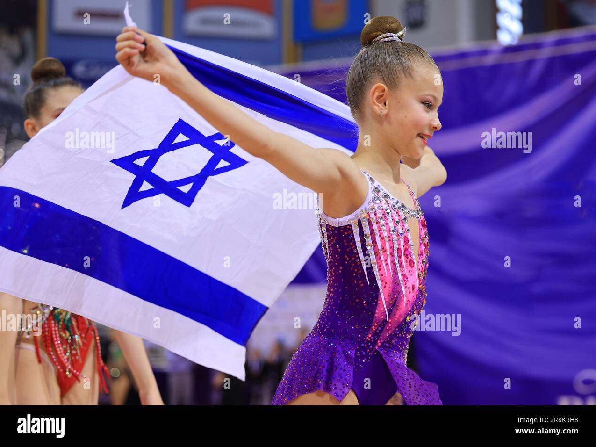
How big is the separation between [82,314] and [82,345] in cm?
33

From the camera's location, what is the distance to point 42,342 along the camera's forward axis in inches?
104

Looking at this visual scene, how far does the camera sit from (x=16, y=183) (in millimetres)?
2459

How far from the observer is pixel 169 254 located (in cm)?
257

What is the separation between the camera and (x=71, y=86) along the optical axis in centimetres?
288

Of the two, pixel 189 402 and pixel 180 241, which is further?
pixel 189 402

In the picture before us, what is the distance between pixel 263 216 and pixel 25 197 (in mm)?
831

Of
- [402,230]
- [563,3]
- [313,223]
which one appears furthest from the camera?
[563,3]

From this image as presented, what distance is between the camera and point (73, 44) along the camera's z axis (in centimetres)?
817

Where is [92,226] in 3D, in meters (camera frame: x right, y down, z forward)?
(-0.72, 0.01, 2.52)

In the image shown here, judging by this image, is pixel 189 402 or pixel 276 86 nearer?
pixel 276 86

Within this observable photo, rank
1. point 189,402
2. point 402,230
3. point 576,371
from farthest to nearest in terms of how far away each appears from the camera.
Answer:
1. point 189,402
2. point 576,371
3. point 402,230

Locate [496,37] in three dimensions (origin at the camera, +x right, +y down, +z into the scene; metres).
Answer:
(2.06, -1.93, 7.52)

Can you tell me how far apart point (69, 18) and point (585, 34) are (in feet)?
19.4

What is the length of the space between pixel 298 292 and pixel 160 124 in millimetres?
2980

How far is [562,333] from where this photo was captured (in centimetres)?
438

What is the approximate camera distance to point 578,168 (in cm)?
436

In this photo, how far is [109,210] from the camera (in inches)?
99.2

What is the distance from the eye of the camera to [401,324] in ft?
6.19

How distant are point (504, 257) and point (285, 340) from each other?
1755 millimetres

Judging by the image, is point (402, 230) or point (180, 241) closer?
point (402, 230)

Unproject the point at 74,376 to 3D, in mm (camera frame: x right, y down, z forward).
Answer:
(-840, 576, 2720)
